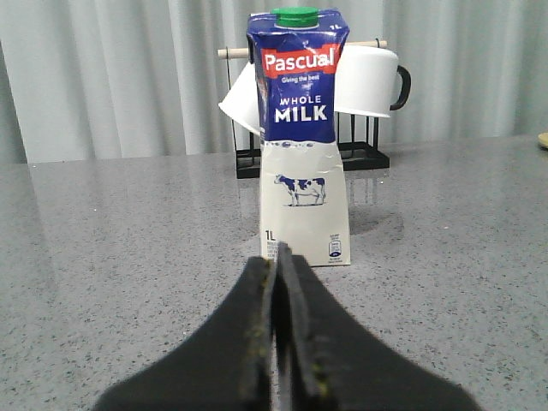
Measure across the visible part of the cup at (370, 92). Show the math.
Real size ≈ 8.7 cm
Edges: (368, 116), (376, 48)
Size in the image = sqrt((376 - 368)^2 + (116 - 48)^2) = 68 px
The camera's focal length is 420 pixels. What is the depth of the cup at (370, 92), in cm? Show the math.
Distance from the camera = focal length * real size / size in the image = 420 * 8.7 / 68 = 53.7 cm
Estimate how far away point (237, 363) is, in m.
0.061
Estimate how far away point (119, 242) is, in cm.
41.9
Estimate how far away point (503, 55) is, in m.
0.746
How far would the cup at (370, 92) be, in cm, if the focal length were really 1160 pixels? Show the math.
Distance from the camera = focal length * real size / size in the image = 1160 * 8.7 / 68 = 148.4 cm
